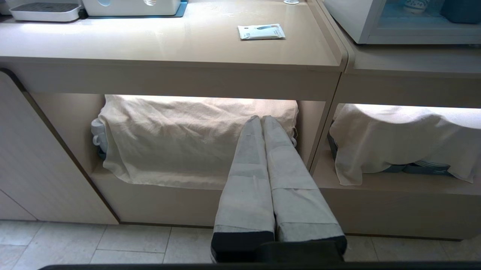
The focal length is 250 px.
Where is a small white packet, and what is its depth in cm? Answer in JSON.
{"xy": [269, 31], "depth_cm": 68.3}
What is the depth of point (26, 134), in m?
0.77
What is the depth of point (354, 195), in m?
0.93
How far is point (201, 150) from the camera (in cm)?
90.5
